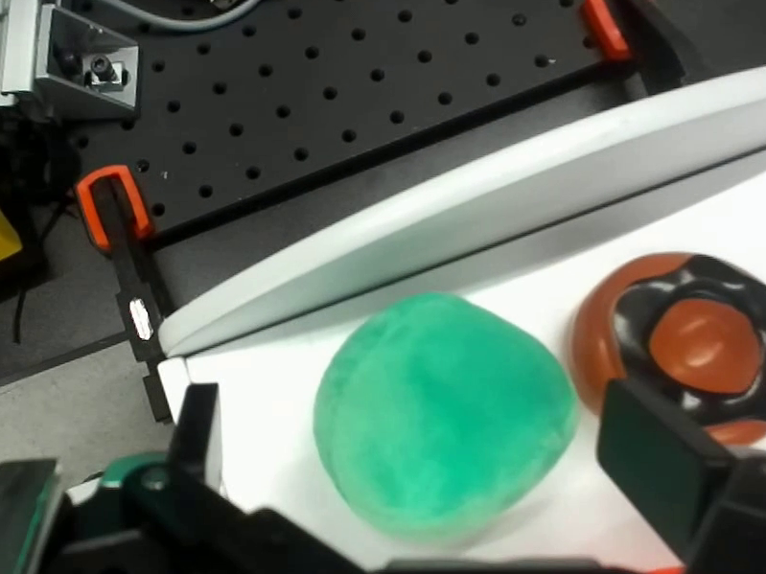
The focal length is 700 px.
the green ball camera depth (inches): 6
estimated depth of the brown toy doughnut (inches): 8
